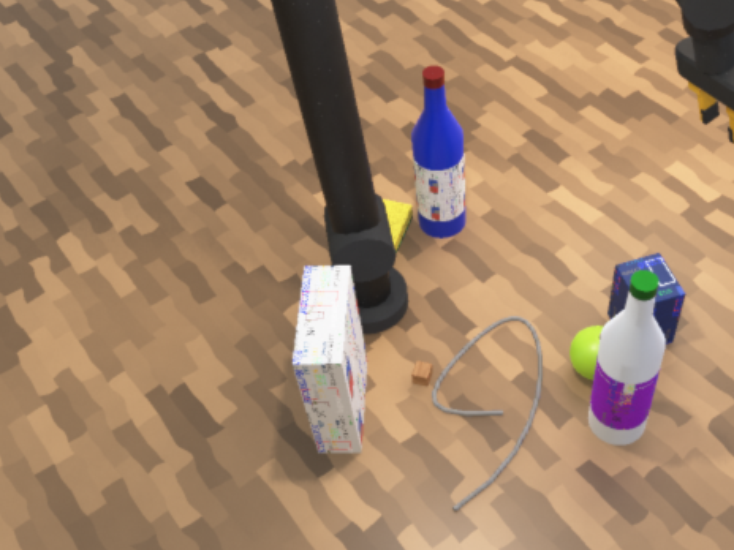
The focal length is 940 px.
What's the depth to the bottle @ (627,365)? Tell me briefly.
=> 1.08 m, roughly.
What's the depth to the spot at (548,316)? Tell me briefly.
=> 1.37 m, roughly.
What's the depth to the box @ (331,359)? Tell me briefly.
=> 1.10 m, roughly.
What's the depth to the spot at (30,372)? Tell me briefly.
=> 1.40 m, roughly.
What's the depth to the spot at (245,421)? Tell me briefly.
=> 1.31 m, roughly.
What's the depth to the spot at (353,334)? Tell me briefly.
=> 1.20 m, roughly.
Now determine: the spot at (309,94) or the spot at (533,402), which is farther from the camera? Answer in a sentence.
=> The spot at (533,402) is deeper.
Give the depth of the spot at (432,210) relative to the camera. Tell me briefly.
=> Approximately 1.44 m.
